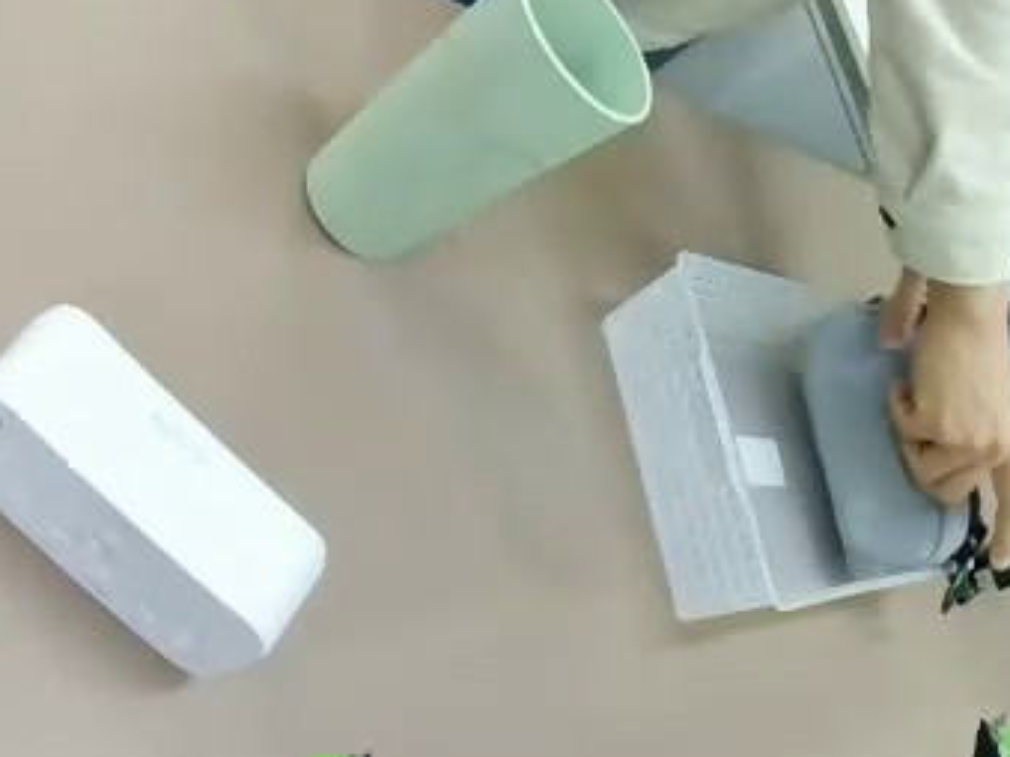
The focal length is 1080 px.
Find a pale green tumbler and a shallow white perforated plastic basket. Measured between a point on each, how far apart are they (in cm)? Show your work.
Pale green tumbler: pixel (537, 75), depth ~ 42.9 cm
Shallow white perforated plastic basket: pixel (701, 347), depth ~ 59.9 cm
Offset across the image ~ 12.9 cm
Depth offset = 59.9 - 42.9 = 17.0 cm
Total distance = sqrt(offset across the image**2 + depth offset**2) = sqrt(12.9**2 + 17.0**2) = 21.3 cm
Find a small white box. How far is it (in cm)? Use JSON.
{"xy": [67, 436], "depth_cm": 31.7}
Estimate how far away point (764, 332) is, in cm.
76.2
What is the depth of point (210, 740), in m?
0.394
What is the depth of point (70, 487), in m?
0.323
